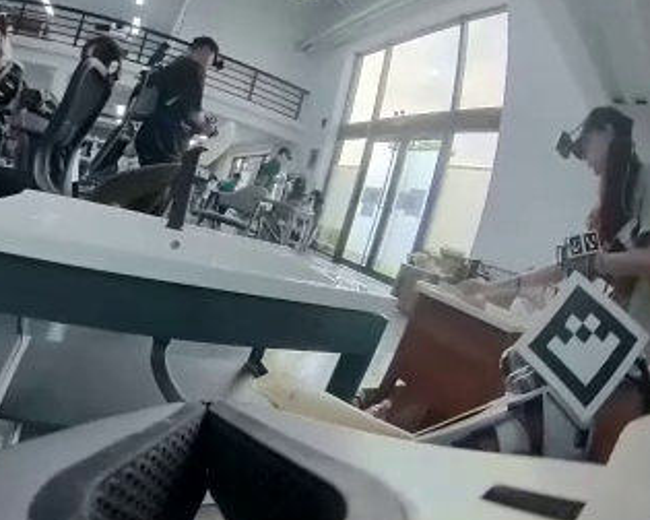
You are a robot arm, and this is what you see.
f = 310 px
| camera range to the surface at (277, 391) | 0.273 meters. |
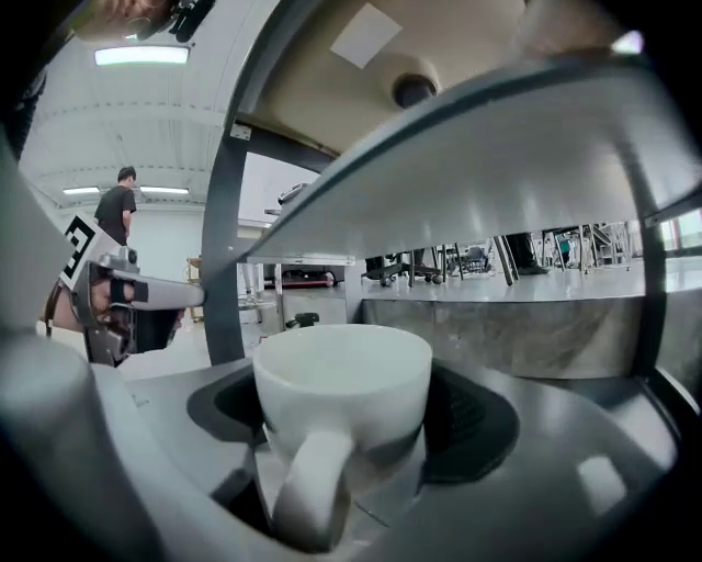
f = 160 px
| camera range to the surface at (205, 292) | 0.233 meters. |
